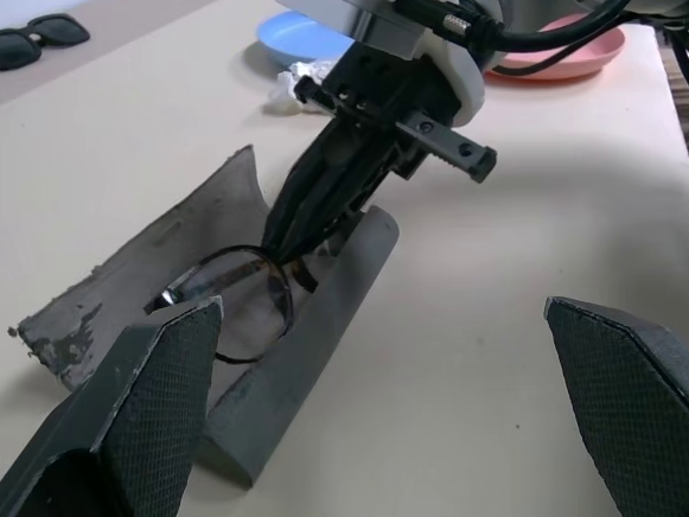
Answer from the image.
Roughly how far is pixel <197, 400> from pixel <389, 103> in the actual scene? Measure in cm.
Just about 16.0 centimeters.
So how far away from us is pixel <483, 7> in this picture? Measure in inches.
Somewhere near 8.2 inches.
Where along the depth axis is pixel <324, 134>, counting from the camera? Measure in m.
It's roughly 0.227 meters from the lens.
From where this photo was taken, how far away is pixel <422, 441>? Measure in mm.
That's 189 millimeters.
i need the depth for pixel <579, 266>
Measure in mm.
Maybe 267 millimeters.
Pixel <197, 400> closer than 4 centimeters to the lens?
no
